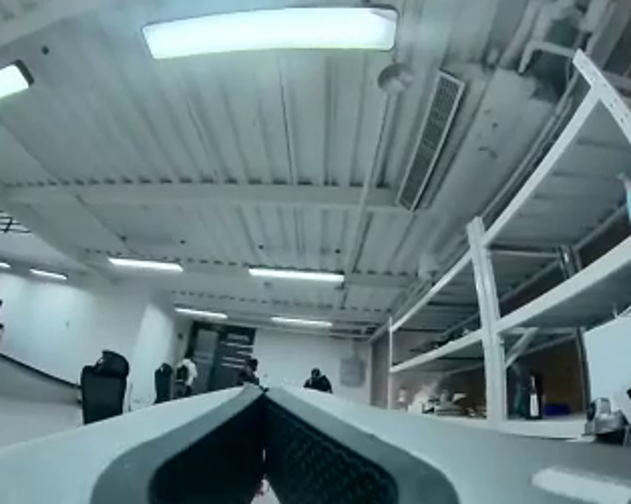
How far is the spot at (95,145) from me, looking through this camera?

Close to 2.30 m.

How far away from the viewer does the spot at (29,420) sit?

The spot at (29,420) sits about 2.48 m away.

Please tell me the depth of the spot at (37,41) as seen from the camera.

It's roughly 1.29 m from the lens.

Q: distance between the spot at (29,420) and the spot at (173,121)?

I get 4.03 m.

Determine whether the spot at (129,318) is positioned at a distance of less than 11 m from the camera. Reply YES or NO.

YES

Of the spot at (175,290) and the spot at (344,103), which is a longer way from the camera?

The spot at (175,290) is deeper.

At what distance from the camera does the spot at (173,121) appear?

It's about 2.11 m away.

